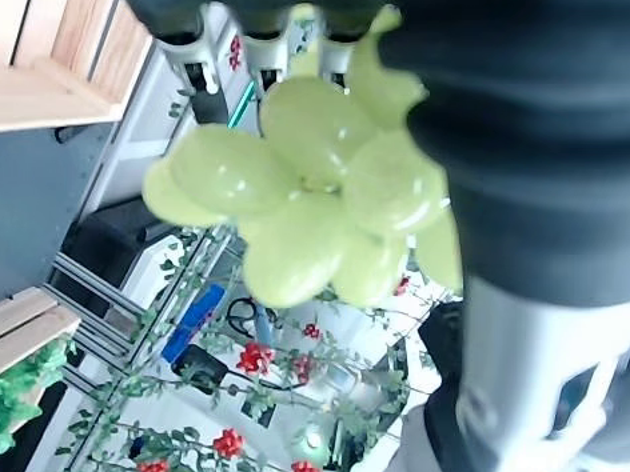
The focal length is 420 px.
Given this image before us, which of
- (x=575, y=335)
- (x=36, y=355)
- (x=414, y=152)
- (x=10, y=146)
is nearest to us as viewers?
(x=575, y=335)

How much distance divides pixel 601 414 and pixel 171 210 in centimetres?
15.7

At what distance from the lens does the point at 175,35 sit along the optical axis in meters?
0.113

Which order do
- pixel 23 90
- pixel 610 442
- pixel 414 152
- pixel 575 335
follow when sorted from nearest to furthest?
pixel 575 335 → pixel 414 152 → pixel 610 442 → pixel 23 90

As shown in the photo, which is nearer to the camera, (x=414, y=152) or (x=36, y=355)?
(x=414, y=152)

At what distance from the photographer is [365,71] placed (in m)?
0.131

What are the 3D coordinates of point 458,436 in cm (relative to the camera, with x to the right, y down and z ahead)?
(6.6, 9.2, 18.7)

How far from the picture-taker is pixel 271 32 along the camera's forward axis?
0.405 ft

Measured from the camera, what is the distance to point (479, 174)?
0.204 ft

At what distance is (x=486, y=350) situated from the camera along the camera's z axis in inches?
3.82

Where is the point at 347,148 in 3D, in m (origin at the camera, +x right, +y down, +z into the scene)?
(0.010, -0.026, 0.126)

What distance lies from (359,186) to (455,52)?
0.068 meters

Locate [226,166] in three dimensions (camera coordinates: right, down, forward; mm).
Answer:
(-26, -21, 125)

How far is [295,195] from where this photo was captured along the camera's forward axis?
134 mm

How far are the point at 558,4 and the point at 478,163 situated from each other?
2.1 cm

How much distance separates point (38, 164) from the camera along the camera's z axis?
55.8 centimetres

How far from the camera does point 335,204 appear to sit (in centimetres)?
13.2

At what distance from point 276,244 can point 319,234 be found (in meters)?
0.014

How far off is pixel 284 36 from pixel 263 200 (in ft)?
0.163

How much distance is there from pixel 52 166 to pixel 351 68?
23.28 inches

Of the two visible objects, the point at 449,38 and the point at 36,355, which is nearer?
the point at 449,38

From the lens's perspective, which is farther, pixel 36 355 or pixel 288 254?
pixel 36 355

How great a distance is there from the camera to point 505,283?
0.076 metres
